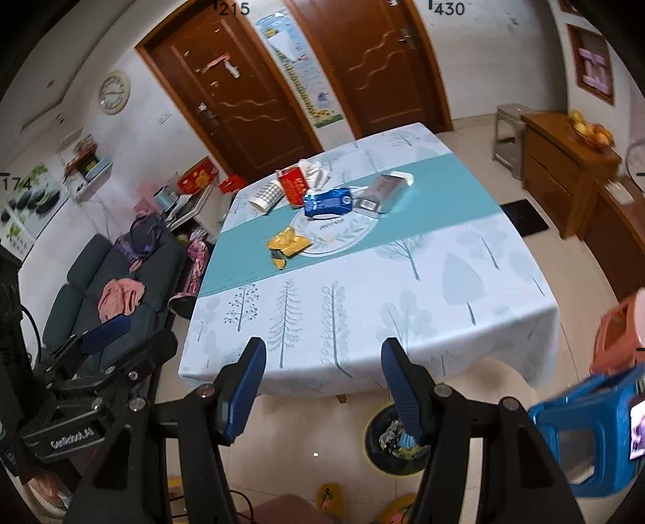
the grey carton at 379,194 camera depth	0.44 m
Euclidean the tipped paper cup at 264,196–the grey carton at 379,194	0.30 m
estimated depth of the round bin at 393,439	0.64 m
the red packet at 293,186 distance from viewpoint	0.53 m
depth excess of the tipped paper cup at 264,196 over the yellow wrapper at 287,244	0.12 m
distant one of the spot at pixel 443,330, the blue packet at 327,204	The blue packet at 327,204
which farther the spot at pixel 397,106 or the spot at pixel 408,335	The spot at pixel 397,106
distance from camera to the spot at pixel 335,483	0.69 m
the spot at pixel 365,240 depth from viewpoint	0.42 m
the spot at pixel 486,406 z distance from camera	0.07 m
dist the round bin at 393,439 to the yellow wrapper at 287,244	0.67 m
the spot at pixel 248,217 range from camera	0.65 m
